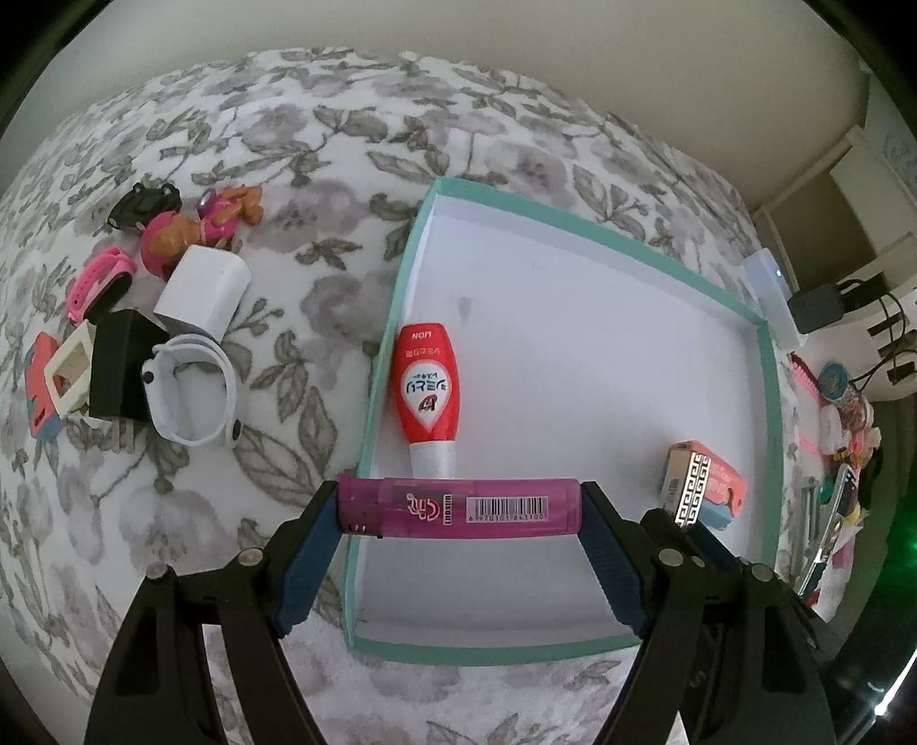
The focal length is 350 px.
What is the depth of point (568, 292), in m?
0.20
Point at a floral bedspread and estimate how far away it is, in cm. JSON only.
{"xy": [321, 142], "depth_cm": 19.6}
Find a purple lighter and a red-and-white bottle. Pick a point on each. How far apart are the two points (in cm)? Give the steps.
Purple lighter: at (459, 508), depth ≈ 10.6 cm
Red-and-white bottle: at (425, 396), depth ≈ 14.7 cm
Offset in the image plane ≈ 3.7 cm
Depth offset = 14.7 − 10.6 = 4.1 cm
Distance = √(offset in the image plane² + depth offset²) = √(3.7² + 4.1²) = 5.5 cm
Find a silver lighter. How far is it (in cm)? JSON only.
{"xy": [690, 487], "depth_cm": 15.2}
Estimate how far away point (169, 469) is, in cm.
13.4
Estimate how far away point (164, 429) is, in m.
0.11
